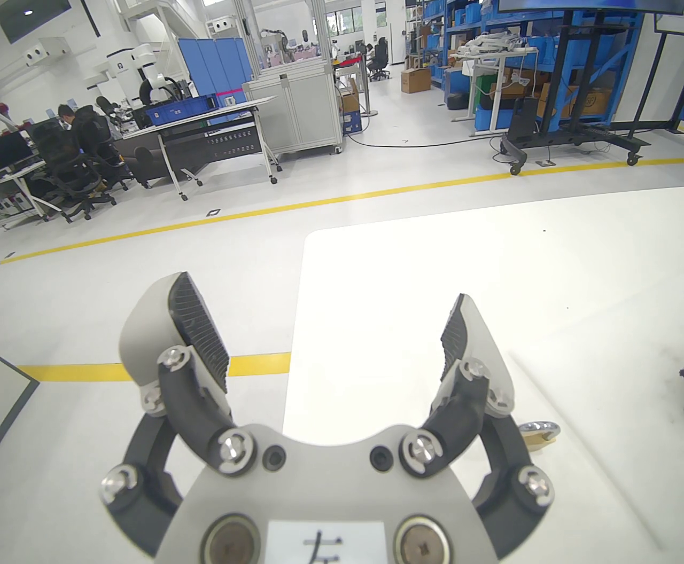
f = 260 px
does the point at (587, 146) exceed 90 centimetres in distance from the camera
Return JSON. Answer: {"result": true}
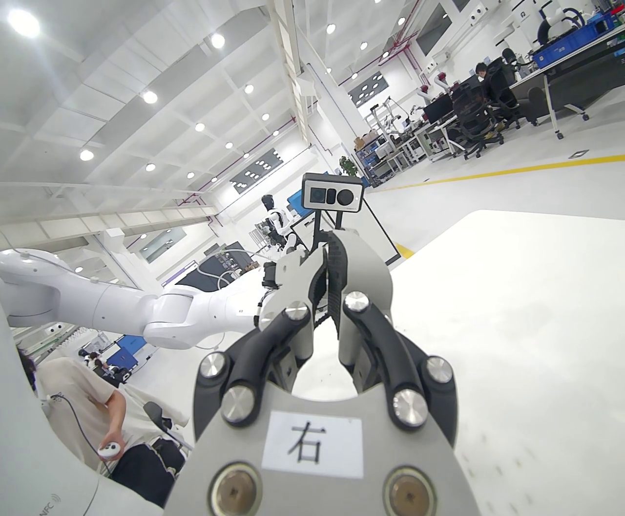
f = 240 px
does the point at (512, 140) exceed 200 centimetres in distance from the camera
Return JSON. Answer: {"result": true}
